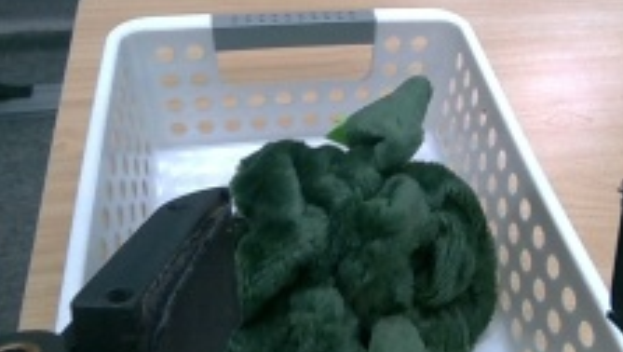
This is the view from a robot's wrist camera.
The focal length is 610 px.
**Question:** From where this photo was taken, how far away is the grey handle (mm)? Digits only.
**Answer:** 298

**Question:** Which of these is closer to the viewer: point (537, 43) or point (93, 255)?
**Answer:** point (93, 255)

